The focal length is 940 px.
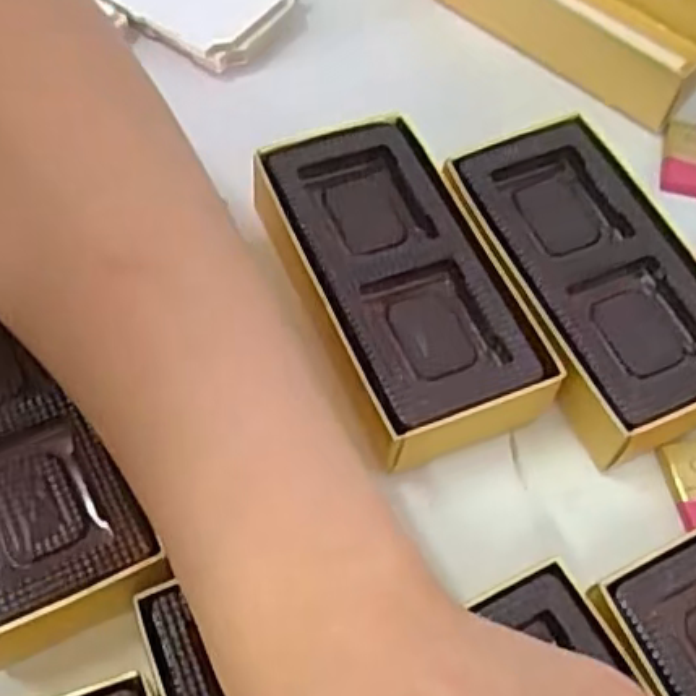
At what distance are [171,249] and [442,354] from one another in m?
0.100

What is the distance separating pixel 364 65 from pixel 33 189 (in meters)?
0.196

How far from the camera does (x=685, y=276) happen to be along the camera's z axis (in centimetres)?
30.6

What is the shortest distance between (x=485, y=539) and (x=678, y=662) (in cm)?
6.6

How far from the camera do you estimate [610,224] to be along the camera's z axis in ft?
1.039

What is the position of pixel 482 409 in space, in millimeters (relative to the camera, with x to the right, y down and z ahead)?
(40, 18, 277)

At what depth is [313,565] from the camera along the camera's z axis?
0.204 metres

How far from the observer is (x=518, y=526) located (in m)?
0.295

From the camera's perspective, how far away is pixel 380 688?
0.193 metres

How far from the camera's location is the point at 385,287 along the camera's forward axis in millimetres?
298

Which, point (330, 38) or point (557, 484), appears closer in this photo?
point (557, 484)

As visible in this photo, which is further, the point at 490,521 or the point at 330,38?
the point at 330,38

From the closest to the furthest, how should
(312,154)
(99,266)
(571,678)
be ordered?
(571,678), (99,266), (312,154)

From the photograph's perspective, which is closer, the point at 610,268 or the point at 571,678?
the point at 571,678

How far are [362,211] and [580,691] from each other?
0.568ft

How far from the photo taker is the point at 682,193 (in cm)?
35.8

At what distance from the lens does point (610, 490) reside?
30.0 cm

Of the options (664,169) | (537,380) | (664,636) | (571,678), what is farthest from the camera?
(664,169)

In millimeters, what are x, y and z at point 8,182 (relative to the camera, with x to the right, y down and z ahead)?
(-83, -40, 233)

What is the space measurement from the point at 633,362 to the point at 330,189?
0.114 m

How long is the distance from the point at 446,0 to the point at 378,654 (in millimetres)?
295

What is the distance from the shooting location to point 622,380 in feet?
0.973

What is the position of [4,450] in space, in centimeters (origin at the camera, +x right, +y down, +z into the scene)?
(-9.6, 2.9, 26.2)
